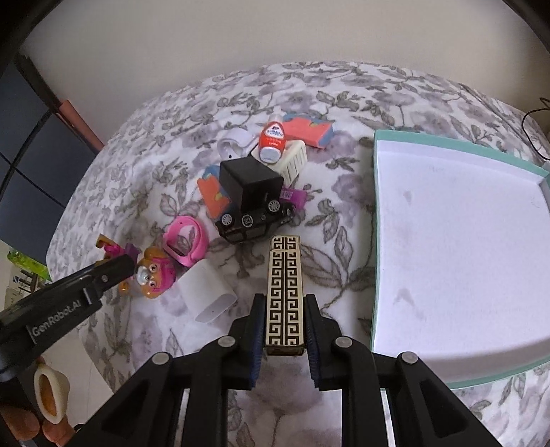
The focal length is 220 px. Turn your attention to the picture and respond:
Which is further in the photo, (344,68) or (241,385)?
(344,68)

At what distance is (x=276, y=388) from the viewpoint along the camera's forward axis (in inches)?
5.42

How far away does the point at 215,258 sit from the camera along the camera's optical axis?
0.699 feet

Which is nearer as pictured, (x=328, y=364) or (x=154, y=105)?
(x=328, y=364)

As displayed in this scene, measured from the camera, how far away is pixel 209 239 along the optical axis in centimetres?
22.7

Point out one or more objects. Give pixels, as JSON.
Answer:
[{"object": "teal tray", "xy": [376, 241]}]

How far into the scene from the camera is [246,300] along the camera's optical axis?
18.4 centimetres

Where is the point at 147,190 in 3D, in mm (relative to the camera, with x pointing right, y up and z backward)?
(-209, 57, -314)

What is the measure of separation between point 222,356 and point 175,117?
522 millimetres

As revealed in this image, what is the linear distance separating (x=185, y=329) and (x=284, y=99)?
0.357 m

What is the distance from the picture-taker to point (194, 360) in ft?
0.221

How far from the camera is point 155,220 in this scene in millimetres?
271

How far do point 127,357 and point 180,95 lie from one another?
63.7 cm

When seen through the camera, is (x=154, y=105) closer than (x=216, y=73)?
No

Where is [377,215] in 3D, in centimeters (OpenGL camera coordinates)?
(8.0, 0.7, -15.8)

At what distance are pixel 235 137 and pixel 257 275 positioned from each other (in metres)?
0.146

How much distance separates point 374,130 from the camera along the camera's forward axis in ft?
0.770

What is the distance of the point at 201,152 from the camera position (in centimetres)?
31.4
